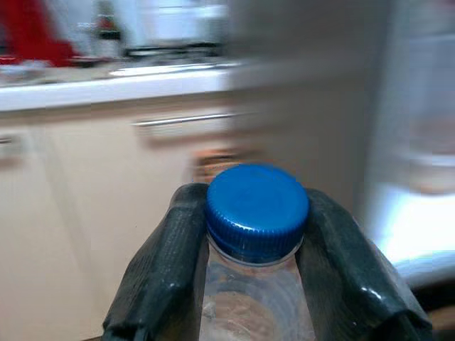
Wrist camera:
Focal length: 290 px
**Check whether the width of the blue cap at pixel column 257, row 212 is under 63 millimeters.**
yes

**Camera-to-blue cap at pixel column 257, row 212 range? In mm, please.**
Looking through the camera, the blue cap at pixel column 257, row 212 is about 75 millimeters away.

